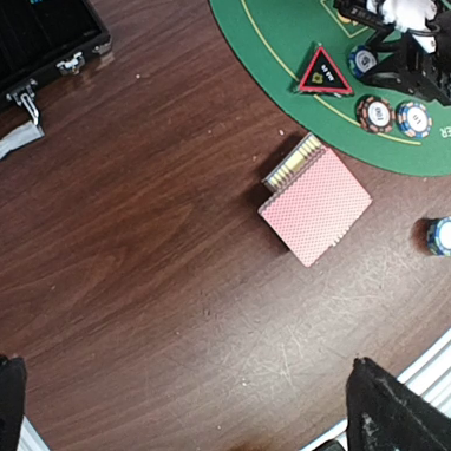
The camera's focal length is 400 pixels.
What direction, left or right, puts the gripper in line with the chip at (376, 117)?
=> Right.
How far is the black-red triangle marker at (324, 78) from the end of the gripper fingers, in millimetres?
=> 359 millimetres.
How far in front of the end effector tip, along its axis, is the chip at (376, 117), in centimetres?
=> 30.7 centimetres.
